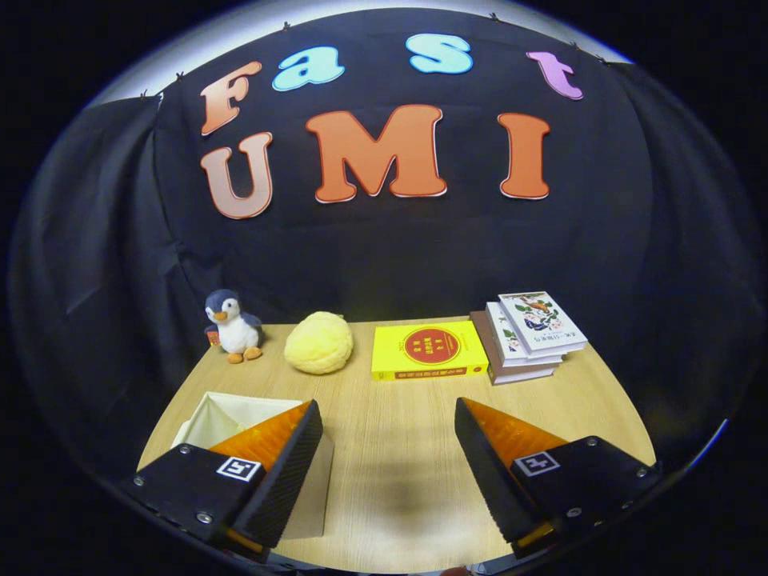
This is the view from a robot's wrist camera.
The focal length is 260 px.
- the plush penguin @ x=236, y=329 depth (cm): 64
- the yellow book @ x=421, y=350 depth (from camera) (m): 0.62
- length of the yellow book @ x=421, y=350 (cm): 27
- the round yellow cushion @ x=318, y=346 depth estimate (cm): 57
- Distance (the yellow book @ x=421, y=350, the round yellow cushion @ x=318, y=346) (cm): 25
